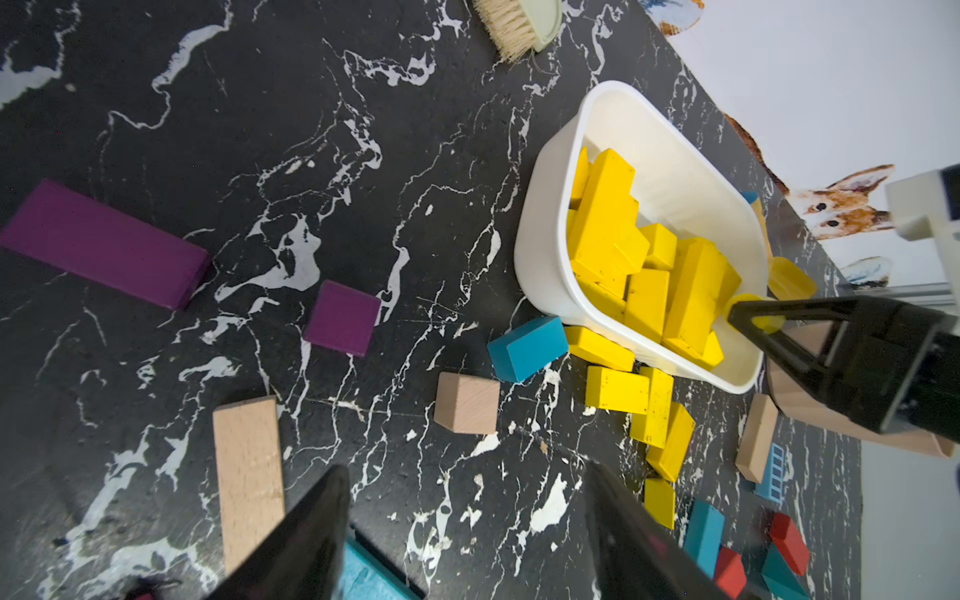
- Quick sanity check: is the teal block @ (535, 344) closer than 10 centimeters to the end effector tips? Yes or no?
- No
- Quick sanity check: is the white bin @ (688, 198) closer than 10 centimeters to the end effector tips? Yes or no?
- No
- Quick sanity check: is the yellow building block @ (618, 390) closer than 40 centimeters to the end effector tips? Yes or no?
- Yes
